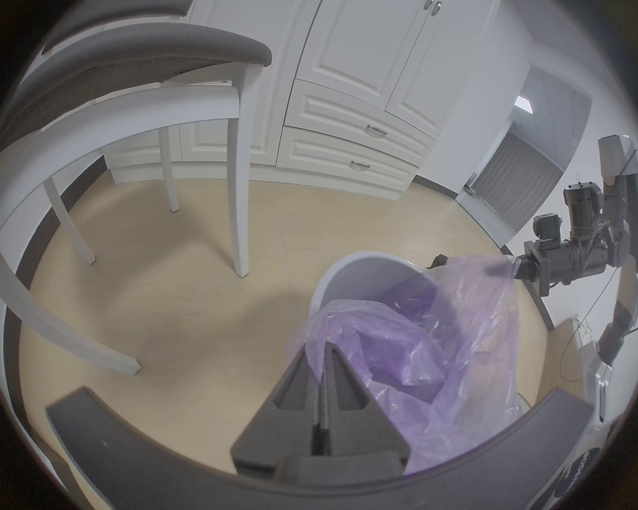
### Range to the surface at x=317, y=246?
56.2 cm

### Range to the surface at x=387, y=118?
60.5 cm

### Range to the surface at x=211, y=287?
36.9 cm

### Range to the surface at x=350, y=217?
74.0 cm

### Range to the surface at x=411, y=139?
70.3 cm

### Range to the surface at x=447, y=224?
113.4 cm

